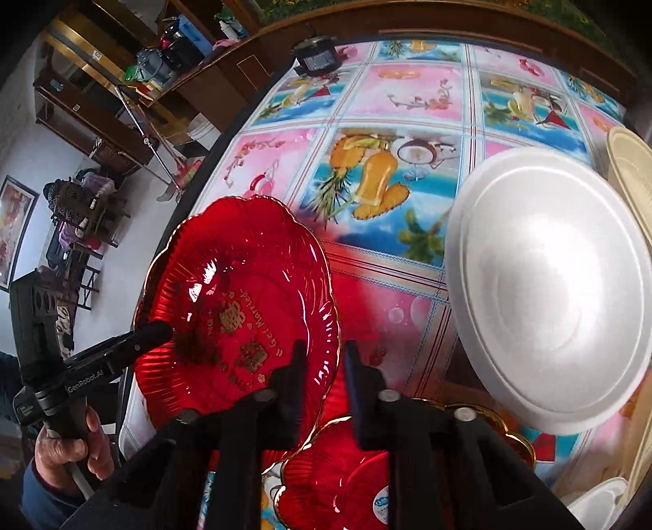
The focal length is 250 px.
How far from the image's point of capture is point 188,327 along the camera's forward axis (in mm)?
222

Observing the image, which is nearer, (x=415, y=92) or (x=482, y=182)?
(x=482, y=182)

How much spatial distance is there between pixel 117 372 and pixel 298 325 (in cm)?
14.2

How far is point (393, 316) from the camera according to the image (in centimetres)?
15.4

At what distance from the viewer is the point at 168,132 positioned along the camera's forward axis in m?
1.572

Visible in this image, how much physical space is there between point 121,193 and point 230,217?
4155 millimetres

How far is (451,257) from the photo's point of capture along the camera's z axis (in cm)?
9.8

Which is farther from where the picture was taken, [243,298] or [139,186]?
[139,186]

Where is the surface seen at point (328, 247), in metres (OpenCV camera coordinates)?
(0.005, -0.025, 0.187)

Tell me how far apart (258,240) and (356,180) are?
0.315 ft

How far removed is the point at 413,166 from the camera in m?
0.179

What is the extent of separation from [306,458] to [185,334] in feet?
0.538

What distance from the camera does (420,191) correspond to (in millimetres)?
171

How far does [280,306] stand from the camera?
0.615ft

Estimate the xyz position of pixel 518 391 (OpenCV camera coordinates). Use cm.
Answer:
(8.2, 4.6, 7.3)

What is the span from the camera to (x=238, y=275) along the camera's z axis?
21.4cm

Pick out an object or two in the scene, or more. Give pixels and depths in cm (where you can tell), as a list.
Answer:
- table (412,102): 20.0 cm
- white plate (546,285)
- beige bowl (631,162)

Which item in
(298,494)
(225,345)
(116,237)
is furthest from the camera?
(116,237)
